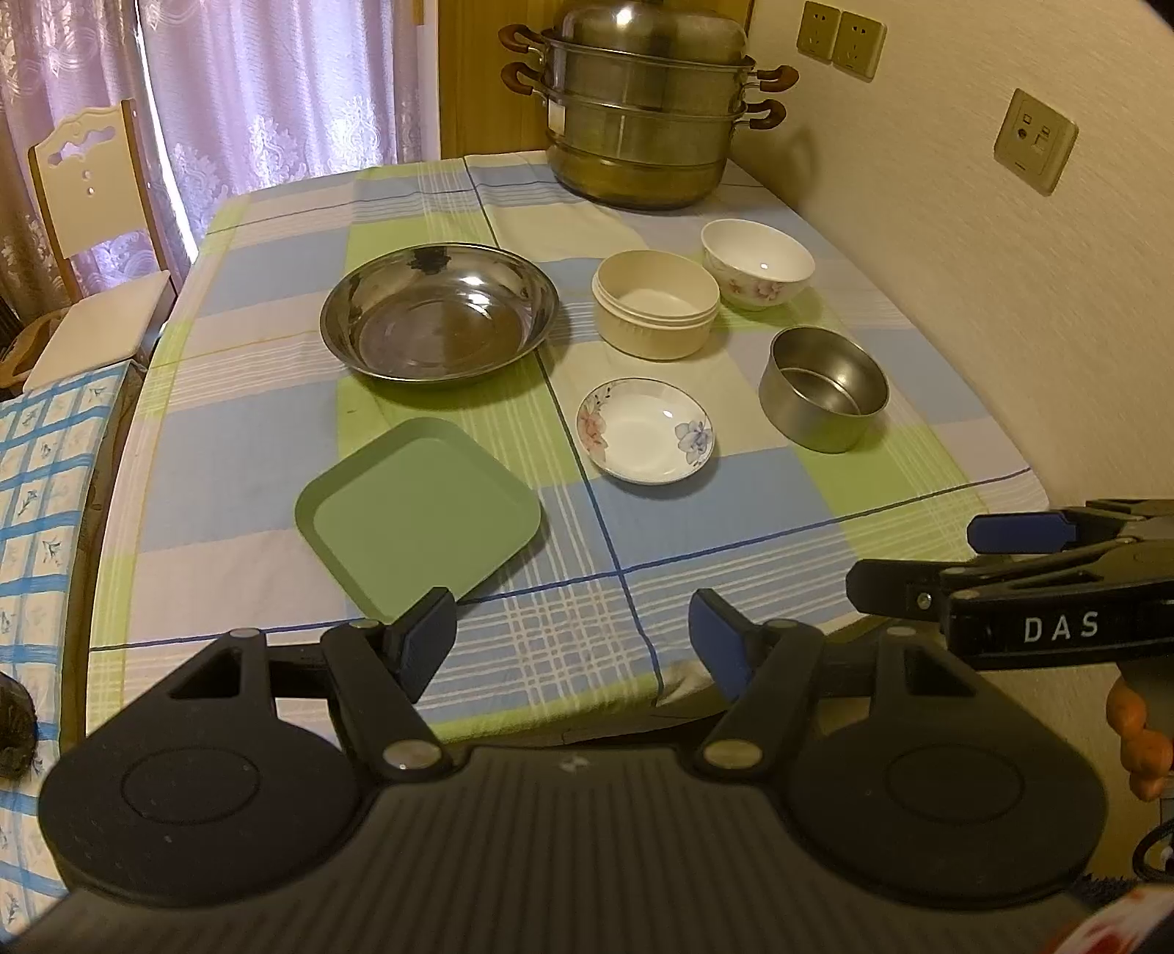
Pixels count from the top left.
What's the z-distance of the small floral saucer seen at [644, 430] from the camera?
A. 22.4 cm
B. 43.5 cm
B
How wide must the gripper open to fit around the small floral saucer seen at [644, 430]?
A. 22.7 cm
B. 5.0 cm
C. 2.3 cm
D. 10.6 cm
D
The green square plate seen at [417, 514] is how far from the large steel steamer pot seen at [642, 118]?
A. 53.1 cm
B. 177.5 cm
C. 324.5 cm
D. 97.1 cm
A
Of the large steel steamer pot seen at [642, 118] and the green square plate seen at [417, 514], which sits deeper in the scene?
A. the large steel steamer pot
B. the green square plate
A
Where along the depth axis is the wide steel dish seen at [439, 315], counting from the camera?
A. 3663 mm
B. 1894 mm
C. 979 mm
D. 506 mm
D
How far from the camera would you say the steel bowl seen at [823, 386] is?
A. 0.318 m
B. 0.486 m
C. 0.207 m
B
